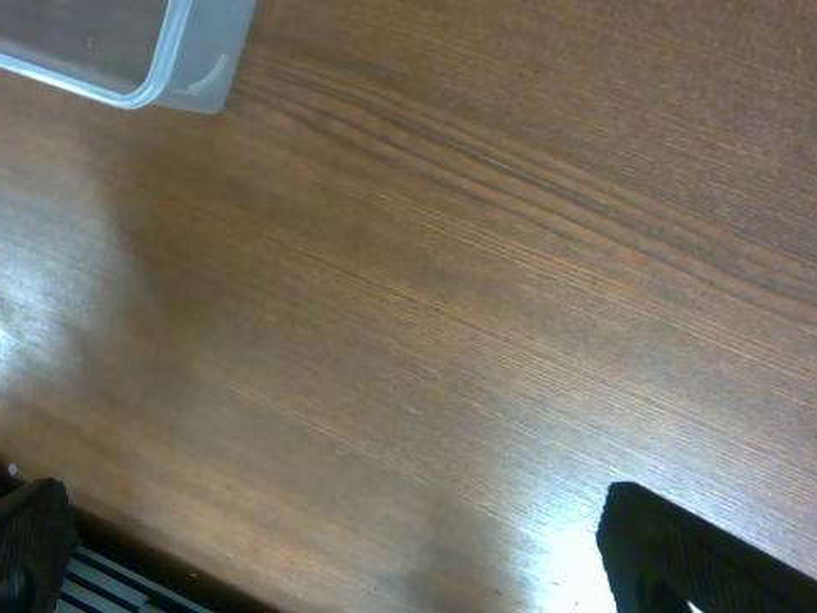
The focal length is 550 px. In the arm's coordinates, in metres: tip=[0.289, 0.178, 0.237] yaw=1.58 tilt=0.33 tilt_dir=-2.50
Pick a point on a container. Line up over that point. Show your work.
Container: at (137, 53)
Spot straight below the gripper: (414, 299)
Gap right in the image ≈ -0.177 m
Gap up in the image ≈ 0.150 m
Image right, in the arm's axes = (cos(yaw), sin(yaw)) = (cos(1.58), sin(1.58)) = (-0.009, 1.000)
Image up, in the arm's axes = (-sin(yaw), cos(yaw)) = (-1.000, -0.009)
Move = gap right × image right + gap up × image up = -0.177 × (-0.009, 1.000) + 0.150 × (-1.000, -0.009) = (-0.148, -0.178) m
Goal = tip + move = (0.289, 0.178) + (-0.148, -0.178) = (0.141, 0.000) m
Distance to move = √((-0.148)² + (-0.178)²) = 0.231 m
Lined up already (within 0.02 m)? 0.231 ≥ 0.02, so no
